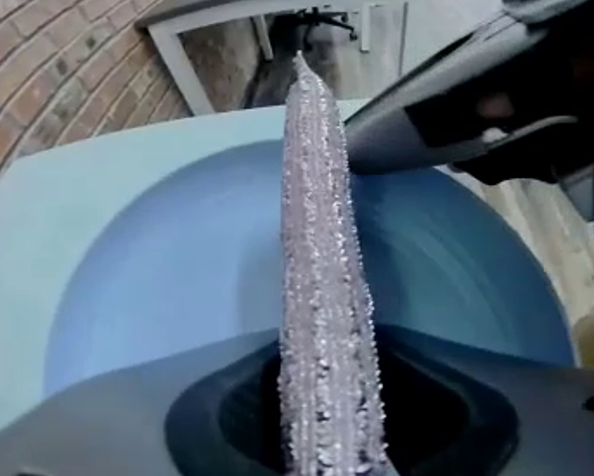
From the camera's point of view, which is nearer: the spot at pixel (142,234) or the spot at pixel (348,59)?
The spot at pixel (142,234)
For this image, determine the depth of the spot at pixel (198,127). Round it.
23 cm
which is deeper the spot at pixel (200,300) or the spot at pixel (239,83)
The spot at pixel (239,83)
I'd like the distance from the camera to the spot at pixel (482,144). Round it.
7 cm
Can you tell how far the spot at pixel (250,21) is from the camera? Round it.
137 cm
Straight-line distance, the spot at pixel (142,234) to the spot at pixel (482,144)? Round it.
18 cm
Please estimate how far the spot at pixel (198,127) lies from the spot at pixel (348,59). Round it.
179 cm
